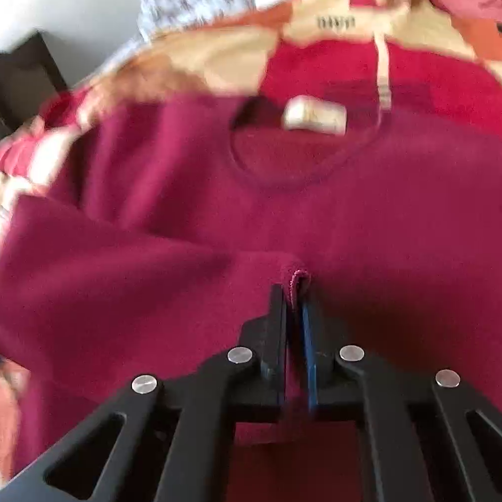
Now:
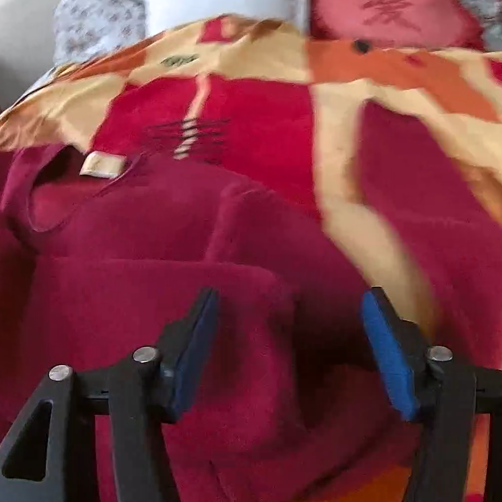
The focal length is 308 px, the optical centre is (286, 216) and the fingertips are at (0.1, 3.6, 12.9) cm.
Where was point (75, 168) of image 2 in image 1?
[270, 119]
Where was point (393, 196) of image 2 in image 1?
out of view
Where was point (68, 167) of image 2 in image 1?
[257, 119]
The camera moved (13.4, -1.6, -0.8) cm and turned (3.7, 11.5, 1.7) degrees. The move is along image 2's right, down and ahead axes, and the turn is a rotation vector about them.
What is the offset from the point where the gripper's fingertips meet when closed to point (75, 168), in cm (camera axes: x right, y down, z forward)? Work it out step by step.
In image 1: (270, 119)
Lens distortion: too large to triangulate
Depth ≈ 23.1 cm
Right of the camera ≈ -19.2 cm
Down from the camera ≈ -4.4 cm
Offset = (right, down, depth) - fingertips = (-19.2, -4.4, 23.1) - (0.1, 3.6, 12.9) = (-19.3, -8.0, 10.2) cm
Between the fingers? no
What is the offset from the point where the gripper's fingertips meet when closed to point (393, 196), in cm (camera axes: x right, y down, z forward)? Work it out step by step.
In image 1: out of view, so can't triangulate
Depth ≈ 20.2 cm
Right of the camera ≈ 7.3 cm
Down from the camera ≈ -1.3 cm
Offset = (right, down, depth) - fingertips = (7.3, -1.3, 20.2) - (0.1, 3.6, 12.9) = (7.2, -4.9, 7.3) cm
Between the fingers? no
